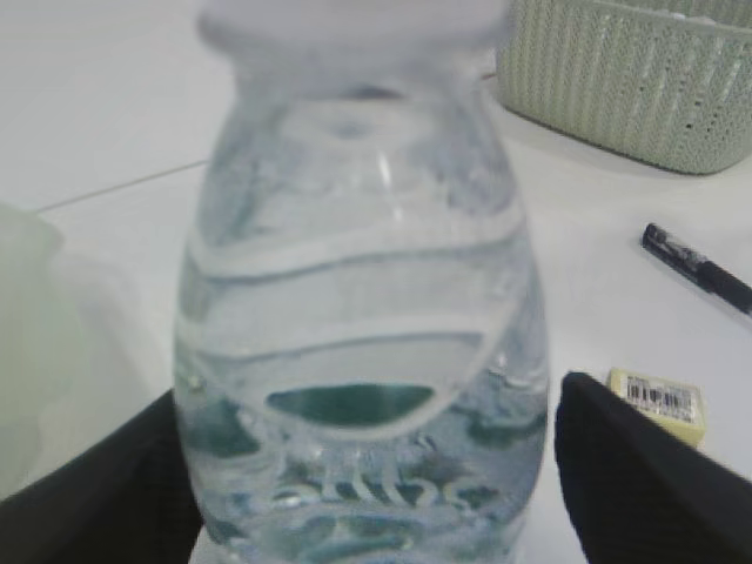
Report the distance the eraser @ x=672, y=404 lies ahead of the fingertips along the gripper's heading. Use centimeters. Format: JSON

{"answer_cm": 8.5}

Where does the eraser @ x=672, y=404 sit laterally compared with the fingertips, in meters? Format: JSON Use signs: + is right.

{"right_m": 0.108}

